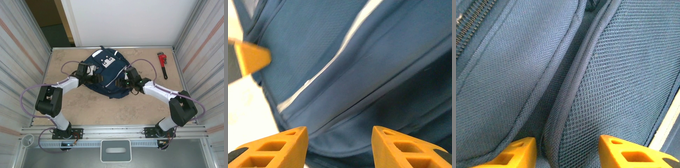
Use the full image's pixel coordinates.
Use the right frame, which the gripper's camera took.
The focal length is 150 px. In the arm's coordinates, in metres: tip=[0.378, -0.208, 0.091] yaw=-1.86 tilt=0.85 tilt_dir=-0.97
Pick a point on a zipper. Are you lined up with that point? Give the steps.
Zipper: pixel (467, 34)
Spot straight below the gripper: (566, 142)
Error right in the image ≈ -0.059 m
Error up in the image ≈ 0.051 m
Image right, in the arm's axes = (cos(yaw), sin(yaw)) = (cos(-1.86), sin(-1.86)) = (-0.285, -0.958)
Image up, in the arm's axes = (-sin(yaw), cos(yaw)) = (0.958, -0.285)
Move = error right × image right + error up × image up = -0.059 × (-0.285, -0.958) + 0.051 × (0.958, -0.285) = (0.066, 0.042) m
New position = tip + move = (0.378, -0.208) + (0.066, 0.042) = (0.444, -0.166) m
Length of the move = √(0.066² + 0.042²) = 0.078 m
Lined up (within 0.02 m)? 0.078 ≥ 0.02, so no
